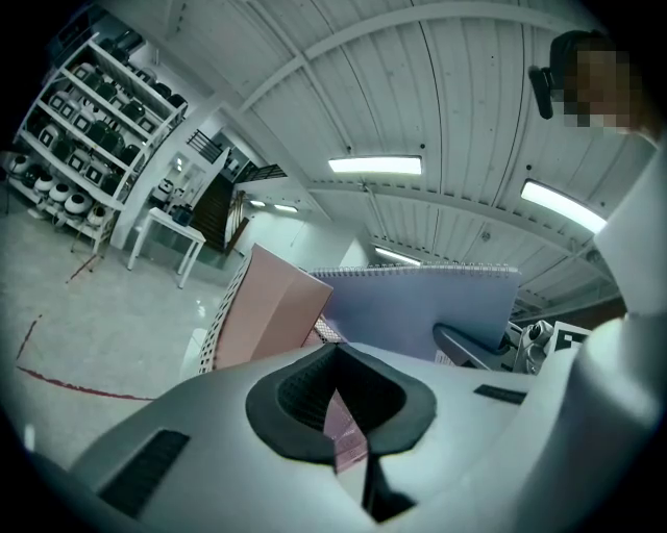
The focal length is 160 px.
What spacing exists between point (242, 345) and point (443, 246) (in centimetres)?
368.2

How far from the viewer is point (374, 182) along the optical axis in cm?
238.4

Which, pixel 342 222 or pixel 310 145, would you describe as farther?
pixel 342 222

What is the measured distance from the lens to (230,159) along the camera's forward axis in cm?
652.6

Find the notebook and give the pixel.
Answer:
[423, 311]

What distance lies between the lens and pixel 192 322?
1392 mm

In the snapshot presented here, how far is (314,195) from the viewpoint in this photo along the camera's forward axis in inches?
139.38

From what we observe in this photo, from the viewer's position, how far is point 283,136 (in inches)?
87.99

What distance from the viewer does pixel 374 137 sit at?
1.601 m

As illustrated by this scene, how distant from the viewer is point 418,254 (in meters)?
3.618

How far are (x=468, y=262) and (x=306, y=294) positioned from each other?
399.5cm

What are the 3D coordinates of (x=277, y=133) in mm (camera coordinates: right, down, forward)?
(-1005, -2349, 2204)

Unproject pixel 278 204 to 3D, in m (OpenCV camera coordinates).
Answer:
(-1.865, -2.069, 4.893)

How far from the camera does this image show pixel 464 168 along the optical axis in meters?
1.303

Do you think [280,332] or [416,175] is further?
[416,175]

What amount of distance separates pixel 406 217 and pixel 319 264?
2262mm

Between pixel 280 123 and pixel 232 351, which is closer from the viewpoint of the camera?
pixel 232 351

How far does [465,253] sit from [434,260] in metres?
0.817
